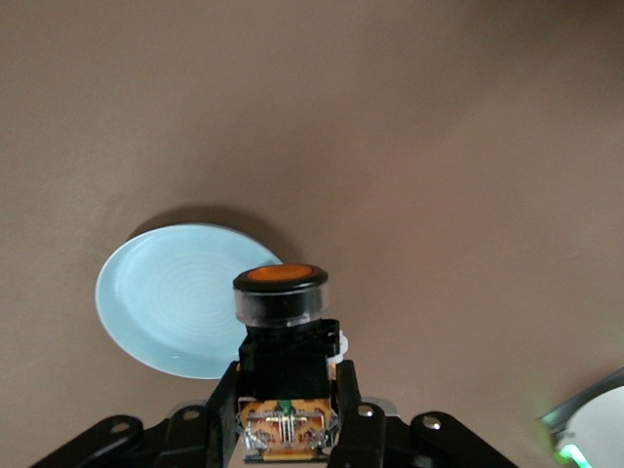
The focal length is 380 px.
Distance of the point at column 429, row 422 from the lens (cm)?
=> 10.8 cm
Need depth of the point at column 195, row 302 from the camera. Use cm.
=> 37.4 cm
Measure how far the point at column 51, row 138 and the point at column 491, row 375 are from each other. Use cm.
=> 50.7 cm
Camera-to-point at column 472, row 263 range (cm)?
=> 36.7 cm
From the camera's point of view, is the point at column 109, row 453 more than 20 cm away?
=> no
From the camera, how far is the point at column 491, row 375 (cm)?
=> 45.1 cm
